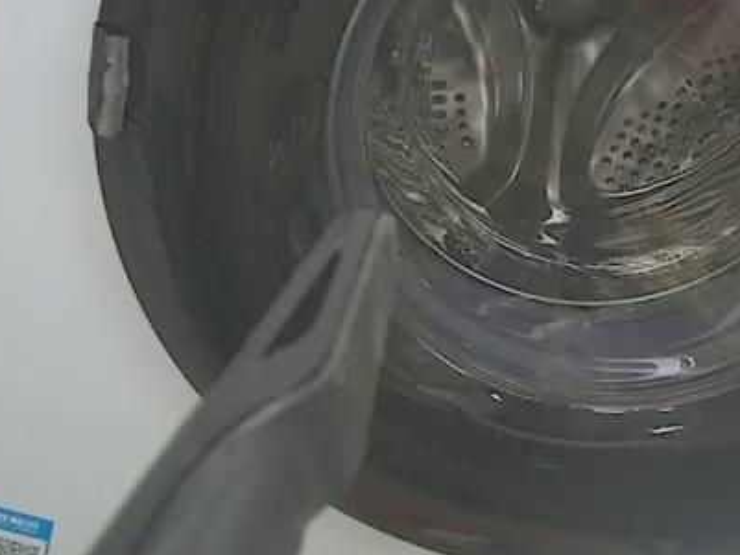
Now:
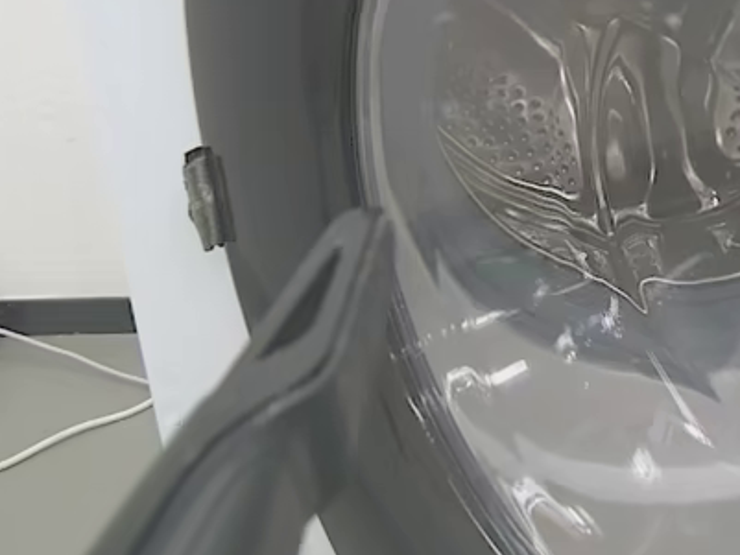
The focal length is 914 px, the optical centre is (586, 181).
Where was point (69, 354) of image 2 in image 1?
out of view
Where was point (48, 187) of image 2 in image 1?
out of view
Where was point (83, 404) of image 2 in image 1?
out of view
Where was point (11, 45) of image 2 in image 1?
out of view
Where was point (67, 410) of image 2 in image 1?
out of view
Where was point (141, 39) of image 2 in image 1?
out of view
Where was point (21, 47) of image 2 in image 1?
out of view
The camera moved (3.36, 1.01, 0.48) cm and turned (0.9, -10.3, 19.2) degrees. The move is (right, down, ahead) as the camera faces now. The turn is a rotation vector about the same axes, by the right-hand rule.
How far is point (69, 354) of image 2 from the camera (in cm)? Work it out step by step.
Same point in image 1: out of view, so can't triangulate
Depth ≈ 109.9 cm
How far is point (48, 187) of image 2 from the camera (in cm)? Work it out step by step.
Same point in image 1: out of view, so can't triangulate
Depth ≈ 106.5 cm
